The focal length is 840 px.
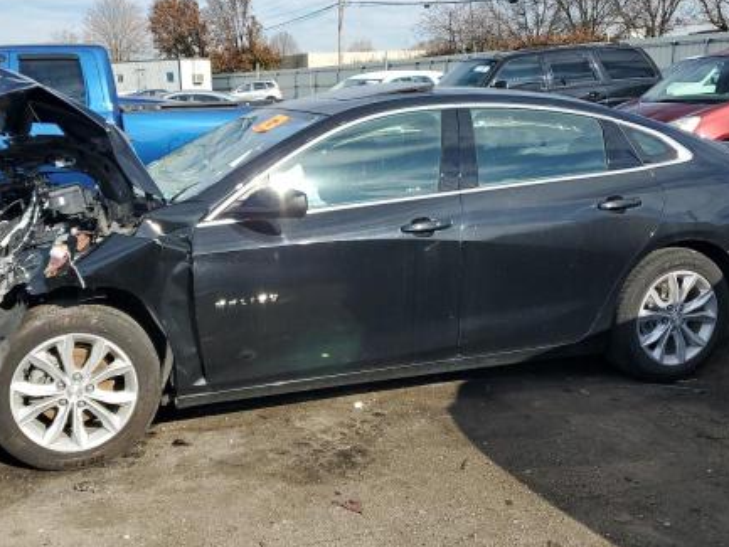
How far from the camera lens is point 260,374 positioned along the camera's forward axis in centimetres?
391

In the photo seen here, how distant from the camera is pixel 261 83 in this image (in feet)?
138

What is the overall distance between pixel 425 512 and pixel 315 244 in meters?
1.28

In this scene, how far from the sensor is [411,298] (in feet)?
13.4

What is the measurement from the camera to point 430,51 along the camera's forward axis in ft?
207

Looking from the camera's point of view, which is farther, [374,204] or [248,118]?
[248,118]

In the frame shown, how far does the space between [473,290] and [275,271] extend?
1040mm

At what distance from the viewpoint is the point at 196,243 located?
12.3 feet

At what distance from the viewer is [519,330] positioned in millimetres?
4397

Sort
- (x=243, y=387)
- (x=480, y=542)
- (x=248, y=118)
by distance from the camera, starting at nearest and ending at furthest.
(x=480, y=542) → (x=243, y=387) → (x=248, y=118)

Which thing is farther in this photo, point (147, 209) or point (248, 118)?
point (248, 118)

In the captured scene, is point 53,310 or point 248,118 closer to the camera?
point 53,310

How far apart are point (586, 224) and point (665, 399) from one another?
104 cm

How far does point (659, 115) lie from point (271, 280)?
7096 millimetres

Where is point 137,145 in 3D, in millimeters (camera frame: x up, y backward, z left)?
(1121, -7232, 1990)

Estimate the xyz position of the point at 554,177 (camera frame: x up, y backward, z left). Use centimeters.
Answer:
(50, -448, -99)

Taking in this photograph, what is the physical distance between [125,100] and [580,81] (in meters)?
7.04

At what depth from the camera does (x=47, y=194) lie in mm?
4101

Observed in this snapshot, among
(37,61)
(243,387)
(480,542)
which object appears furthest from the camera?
(37,61)

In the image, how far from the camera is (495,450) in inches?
156

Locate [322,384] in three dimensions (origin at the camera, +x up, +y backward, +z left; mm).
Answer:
(-538, -4055, 205)

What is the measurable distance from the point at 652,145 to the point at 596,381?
4.41ft

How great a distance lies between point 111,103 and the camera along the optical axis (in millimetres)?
7215
